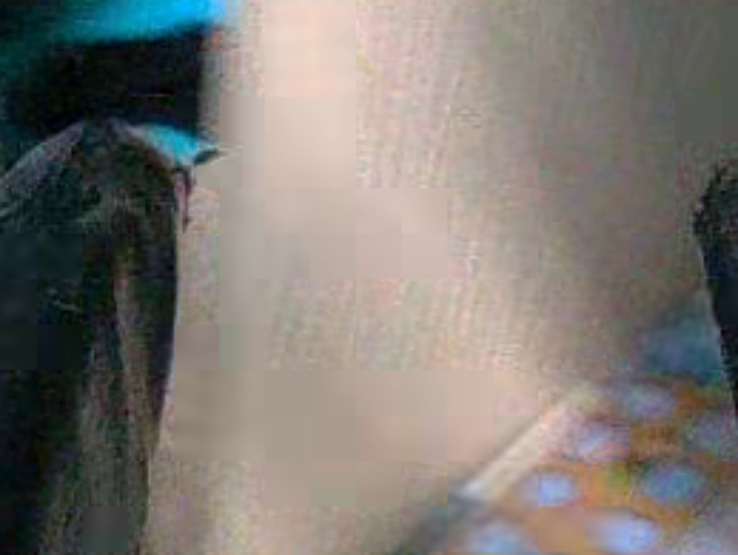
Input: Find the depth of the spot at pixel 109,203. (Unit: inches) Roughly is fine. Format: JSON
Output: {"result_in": 3}
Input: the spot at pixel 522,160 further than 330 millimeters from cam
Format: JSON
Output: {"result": true}
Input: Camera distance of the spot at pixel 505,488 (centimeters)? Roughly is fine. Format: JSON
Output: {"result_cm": 57}
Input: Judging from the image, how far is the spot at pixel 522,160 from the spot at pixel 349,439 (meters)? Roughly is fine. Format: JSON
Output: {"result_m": 0.15}
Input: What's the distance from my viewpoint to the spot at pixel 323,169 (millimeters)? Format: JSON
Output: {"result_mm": 389}
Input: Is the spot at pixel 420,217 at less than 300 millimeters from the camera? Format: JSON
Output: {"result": false}
